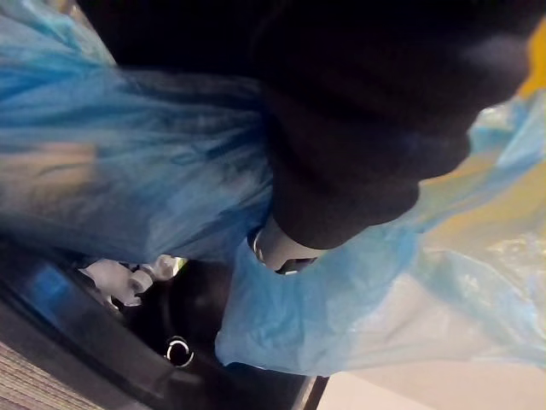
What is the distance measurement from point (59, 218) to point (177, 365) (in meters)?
0.118

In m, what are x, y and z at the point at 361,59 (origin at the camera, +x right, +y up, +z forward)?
(0.017, 0.031, 0.052)

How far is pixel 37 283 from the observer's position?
0.365 ft

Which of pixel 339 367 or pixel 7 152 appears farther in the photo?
pixel 339 367

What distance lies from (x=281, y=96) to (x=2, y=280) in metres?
0.131

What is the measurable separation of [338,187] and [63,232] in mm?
118

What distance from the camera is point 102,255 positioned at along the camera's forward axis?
0.398ft

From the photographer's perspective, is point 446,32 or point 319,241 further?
point 319,241

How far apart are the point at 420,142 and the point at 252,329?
0.112m

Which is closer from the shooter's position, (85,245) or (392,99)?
(392,99)

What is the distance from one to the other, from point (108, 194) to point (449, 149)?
0.123 meters

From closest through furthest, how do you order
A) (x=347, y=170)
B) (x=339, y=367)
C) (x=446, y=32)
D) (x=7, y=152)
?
(x=446, y=32), (x=347, y=170), (x=7, y=152), (x=339, y=367)

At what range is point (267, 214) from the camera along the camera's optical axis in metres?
0.109

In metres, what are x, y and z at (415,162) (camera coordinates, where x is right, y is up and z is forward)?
(0.035, 0.013, 0.066)

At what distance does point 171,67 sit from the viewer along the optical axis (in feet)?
0.300

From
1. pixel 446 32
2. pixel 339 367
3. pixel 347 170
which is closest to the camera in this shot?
pixel 446 32

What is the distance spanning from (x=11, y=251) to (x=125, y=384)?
8.0cm

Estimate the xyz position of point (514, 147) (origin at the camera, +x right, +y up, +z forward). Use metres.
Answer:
(0.139, 0.039, 0.151)

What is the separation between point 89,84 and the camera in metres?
0.105

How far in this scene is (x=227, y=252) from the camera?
0.123m

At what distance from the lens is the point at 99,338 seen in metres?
0.121

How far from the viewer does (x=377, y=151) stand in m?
0.065

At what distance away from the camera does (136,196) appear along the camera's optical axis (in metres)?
0.107
